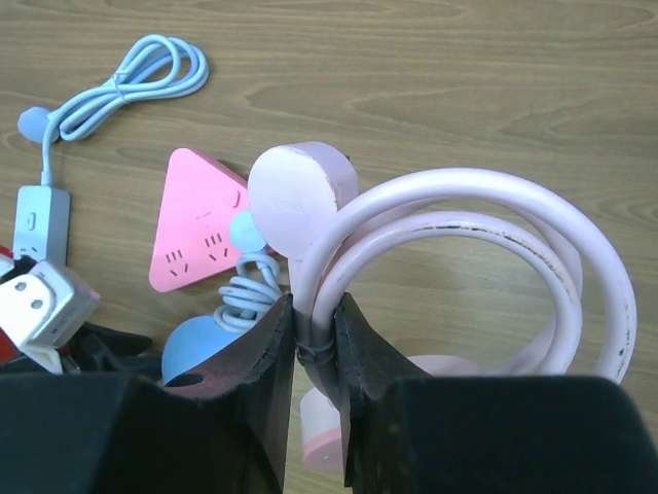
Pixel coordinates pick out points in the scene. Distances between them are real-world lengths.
If I drew a straight line from the spot at pixel x=260, y=464 to the spot at pixel x=230, y=25, how long would it be? Roughly is fine.
=> 44 cm
What's the distance between the spot at pixel x=216, y=303 and the spot at pixel x=192, y=15? Roughly is fine.
=> 30 cm
What's the depth to the spot at pixel x=216, y=303? Roughly is fine.
=> 40 cm
How far does the camera sit from the spot at pixel x=348, y=134? Roughly is fine.
=> 38 cm
